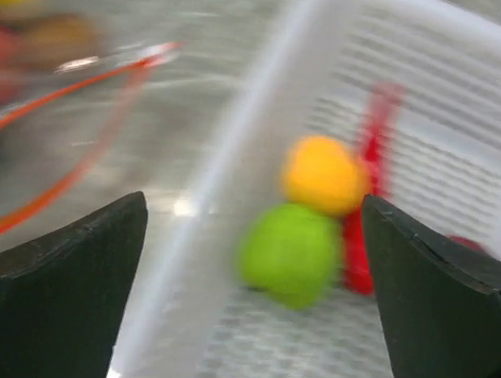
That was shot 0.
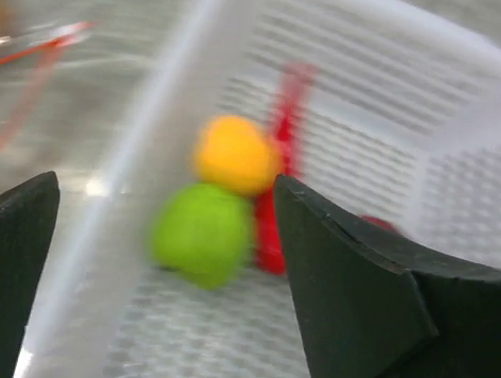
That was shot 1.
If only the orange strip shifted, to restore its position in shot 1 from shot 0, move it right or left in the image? left
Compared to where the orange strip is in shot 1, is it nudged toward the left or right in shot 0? right
